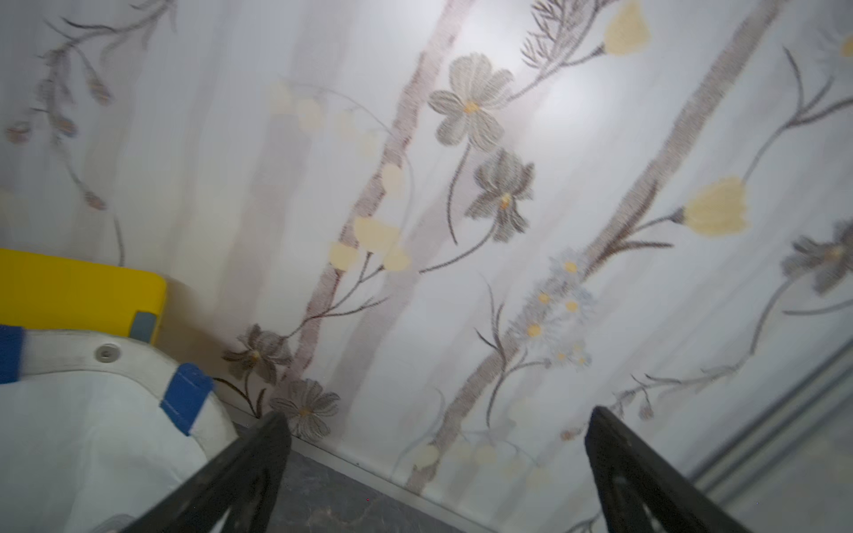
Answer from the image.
Does the white canvas bag at column 91, row 415 appear on the left or right relative to the tool tip?
A) right
B) left
B
What depth does the camera see the white canvas bag at column 91, row 415 at?
A) 0.222 m
B) 0.068 m
C) 0.403 m
D) 0.123 m
A
